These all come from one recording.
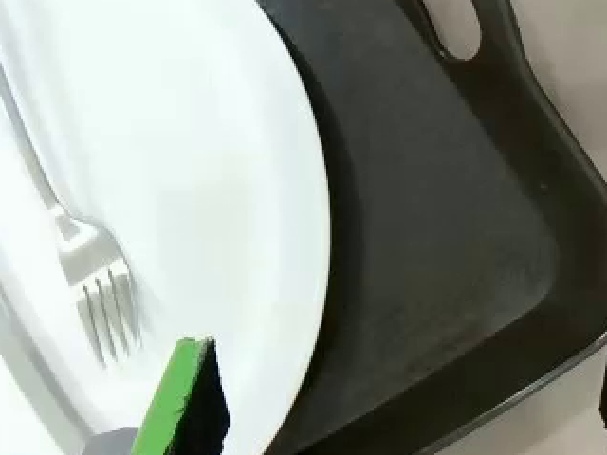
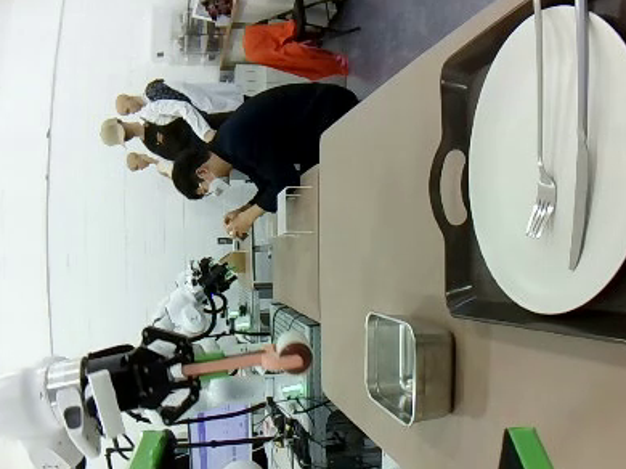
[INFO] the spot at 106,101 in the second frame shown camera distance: 420.6 centimeters
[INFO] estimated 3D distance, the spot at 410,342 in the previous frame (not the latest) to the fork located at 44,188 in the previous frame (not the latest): 15.2 centimeters
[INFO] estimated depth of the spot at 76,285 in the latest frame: 412.1 centimeters
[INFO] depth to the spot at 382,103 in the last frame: 92.6 centimeters
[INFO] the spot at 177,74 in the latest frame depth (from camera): 436.4 centimeters
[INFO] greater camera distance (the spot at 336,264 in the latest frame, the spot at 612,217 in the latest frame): the spot at 336,264 in the latest frame
